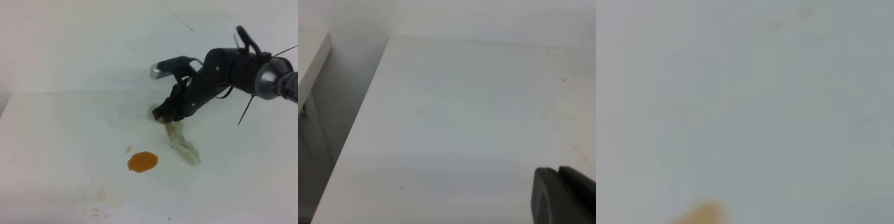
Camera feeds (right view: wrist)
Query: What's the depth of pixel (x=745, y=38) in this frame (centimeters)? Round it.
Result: 24 centimeters
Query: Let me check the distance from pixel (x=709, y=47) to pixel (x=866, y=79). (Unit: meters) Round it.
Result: 0.06 meters
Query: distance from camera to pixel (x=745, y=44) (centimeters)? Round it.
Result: 24 centimeters
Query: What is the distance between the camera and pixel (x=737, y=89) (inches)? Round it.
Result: 9 inches
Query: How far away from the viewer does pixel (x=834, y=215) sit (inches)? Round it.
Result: 9 inches
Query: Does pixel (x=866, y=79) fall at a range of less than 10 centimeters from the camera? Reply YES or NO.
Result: NO
